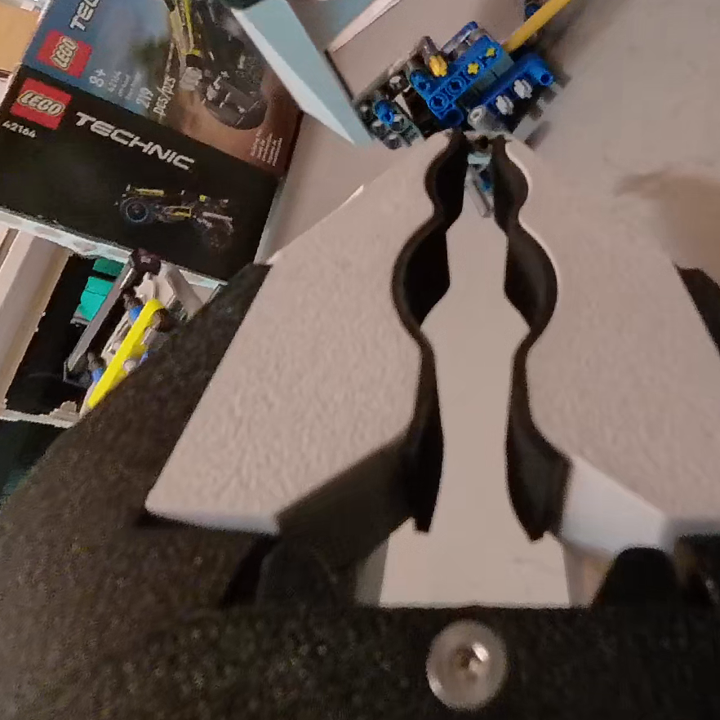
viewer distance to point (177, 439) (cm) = 7.9
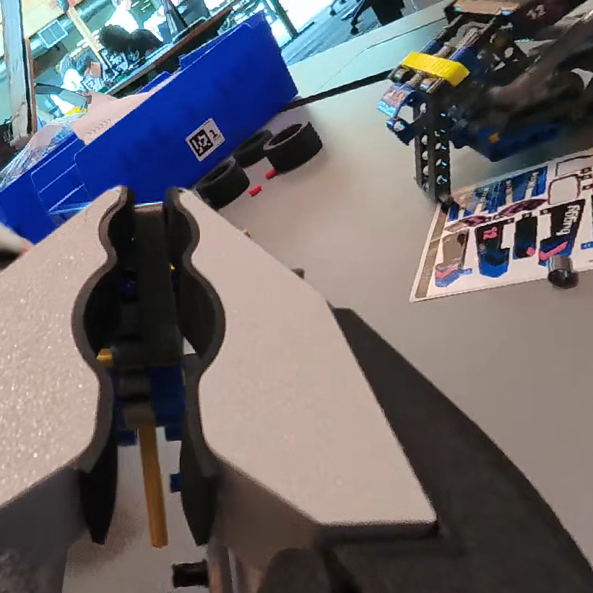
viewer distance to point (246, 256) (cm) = 10.8
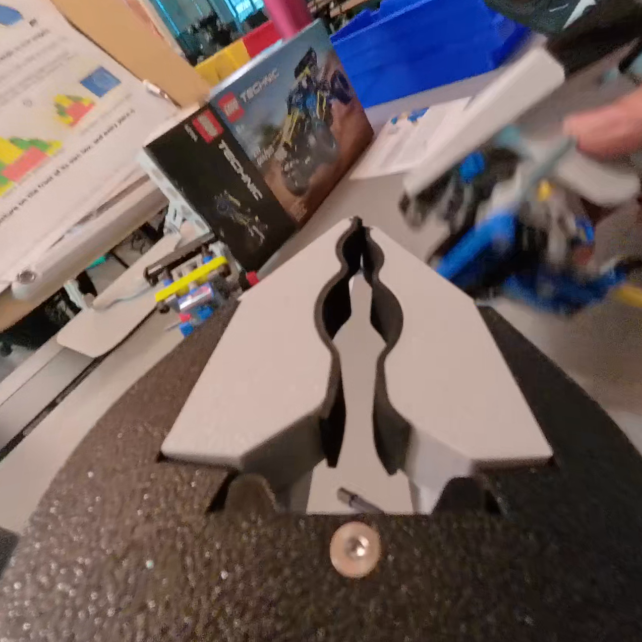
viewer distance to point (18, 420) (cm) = 42.7
